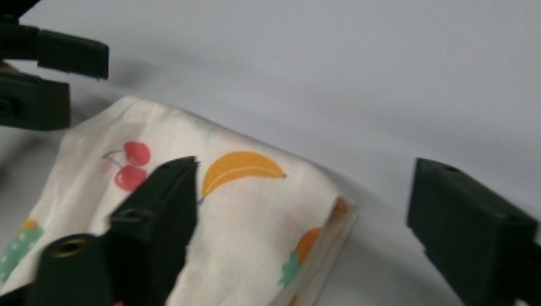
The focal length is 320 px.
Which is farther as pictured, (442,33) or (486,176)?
(442,33)

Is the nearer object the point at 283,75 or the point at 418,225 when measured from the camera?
the point at 418,225

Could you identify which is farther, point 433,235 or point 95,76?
point 95,76

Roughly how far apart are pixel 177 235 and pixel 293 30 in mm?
179

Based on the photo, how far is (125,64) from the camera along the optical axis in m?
0.264

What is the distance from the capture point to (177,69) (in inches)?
9.34

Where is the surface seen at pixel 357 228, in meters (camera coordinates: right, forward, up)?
(0.037, 0.136, -0.032)

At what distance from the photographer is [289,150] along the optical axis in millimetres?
168

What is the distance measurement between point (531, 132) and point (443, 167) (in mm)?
78

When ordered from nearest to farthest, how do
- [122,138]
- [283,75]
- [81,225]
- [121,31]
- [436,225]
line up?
[436,225] < [81,225] < [122,138] < [283,75] < [121,31]

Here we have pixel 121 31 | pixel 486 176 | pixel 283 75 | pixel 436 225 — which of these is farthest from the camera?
pixel 121 31

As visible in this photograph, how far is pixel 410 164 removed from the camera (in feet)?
0.470

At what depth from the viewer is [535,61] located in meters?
0.151

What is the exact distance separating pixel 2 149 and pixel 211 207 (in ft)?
0.706

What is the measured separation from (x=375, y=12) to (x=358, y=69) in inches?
1.92

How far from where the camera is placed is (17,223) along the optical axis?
0.657ft

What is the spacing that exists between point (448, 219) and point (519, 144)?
8.4cm

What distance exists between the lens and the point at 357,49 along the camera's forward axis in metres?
0.191

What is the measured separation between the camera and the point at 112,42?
29.2 centimetres

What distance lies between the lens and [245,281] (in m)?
0.130

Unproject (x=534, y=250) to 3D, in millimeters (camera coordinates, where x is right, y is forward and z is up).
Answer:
(52, 63, -19)

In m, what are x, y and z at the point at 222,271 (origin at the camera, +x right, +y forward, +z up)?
(-0.020, 0.133, -0.049)

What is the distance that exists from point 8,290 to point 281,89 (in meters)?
0.161
